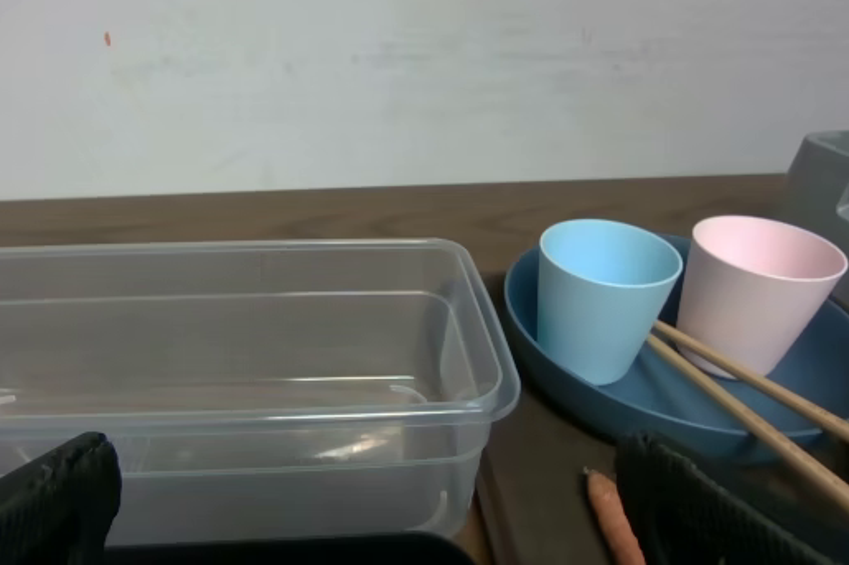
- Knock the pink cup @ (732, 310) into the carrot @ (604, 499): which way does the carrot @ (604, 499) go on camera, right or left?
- left
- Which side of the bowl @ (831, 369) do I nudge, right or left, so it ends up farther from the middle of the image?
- left
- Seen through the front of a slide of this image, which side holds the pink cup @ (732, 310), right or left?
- right
